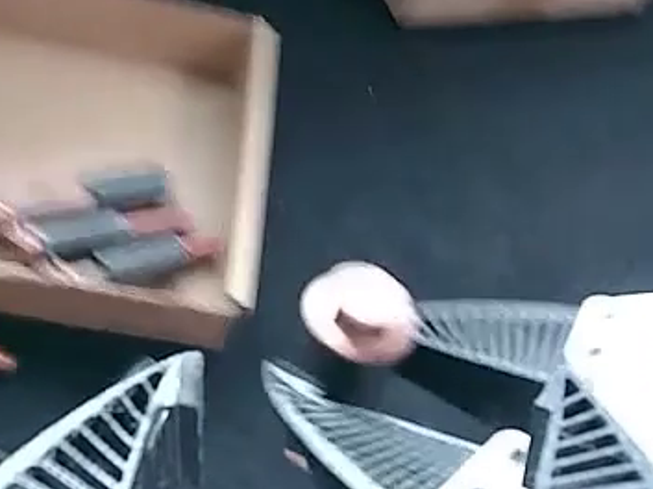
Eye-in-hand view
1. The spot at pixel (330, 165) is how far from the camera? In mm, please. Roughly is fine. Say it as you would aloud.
Four hundred seventeen millimetres.
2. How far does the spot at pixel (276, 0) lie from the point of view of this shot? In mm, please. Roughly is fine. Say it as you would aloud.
Four hundred seventy-one millimetres.
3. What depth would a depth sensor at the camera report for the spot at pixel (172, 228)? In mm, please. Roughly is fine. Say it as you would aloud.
Three hundred fifty-seven millimetres.
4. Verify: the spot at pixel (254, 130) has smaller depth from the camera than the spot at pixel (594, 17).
Yes.
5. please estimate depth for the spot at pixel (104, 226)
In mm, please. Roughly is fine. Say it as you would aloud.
Three hundred forty millimetres.
